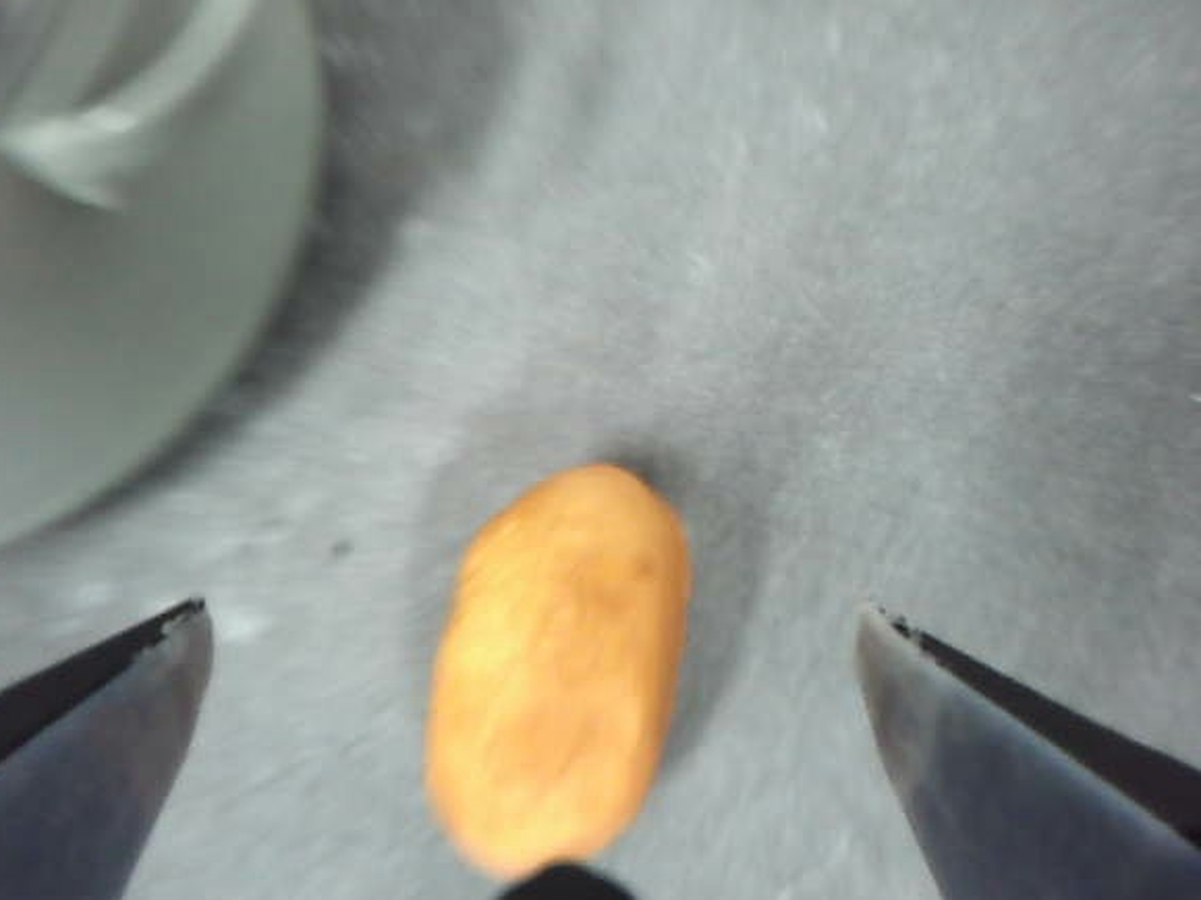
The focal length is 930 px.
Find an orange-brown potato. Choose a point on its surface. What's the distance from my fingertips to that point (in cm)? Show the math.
Where the fingertips would meet: pixel (552, 625), depth ≈ 13.4 cm
Orange-brown potato: pixel (552, 687), depth ≈ 19.4 cm
Ahead = object depth - fingertip depth = 19.4 - 13.4 = 6.0 cm
Right of the fingertips ≈ 0.0 cm
Down from the fingertips ≈ 2.5 cm
Total distance = sqrt(ahead^2 + right^2 + down^2) = sqrt(6.0^2 + 0.0^2 + 2.5^2) = 6.5 cm
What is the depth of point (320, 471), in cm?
27.4
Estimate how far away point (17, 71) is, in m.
0.169
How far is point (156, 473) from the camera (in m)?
0.283
